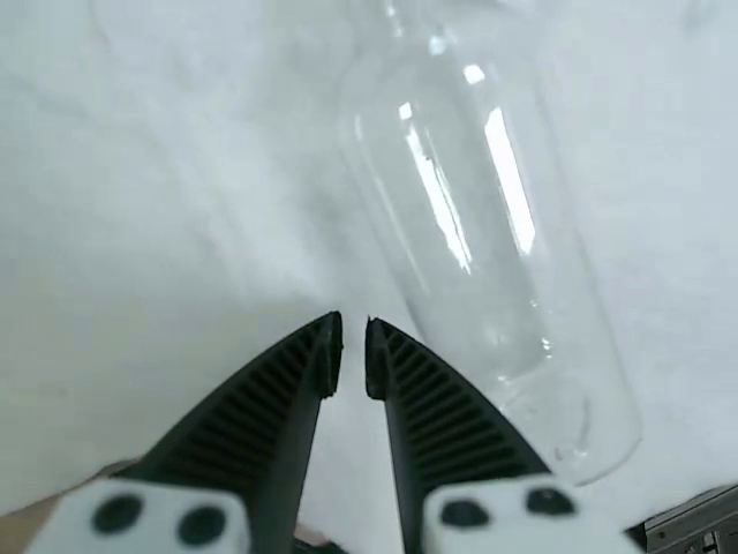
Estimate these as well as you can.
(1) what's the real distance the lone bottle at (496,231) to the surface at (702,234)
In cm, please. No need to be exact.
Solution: 7 cm.
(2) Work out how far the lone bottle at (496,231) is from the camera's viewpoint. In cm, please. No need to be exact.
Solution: 15 cm.
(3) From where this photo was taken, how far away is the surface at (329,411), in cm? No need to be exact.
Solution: 15 cm.
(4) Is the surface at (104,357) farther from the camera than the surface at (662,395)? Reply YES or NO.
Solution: NO.
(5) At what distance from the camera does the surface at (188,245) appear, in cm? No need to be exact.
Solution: 13 cm.
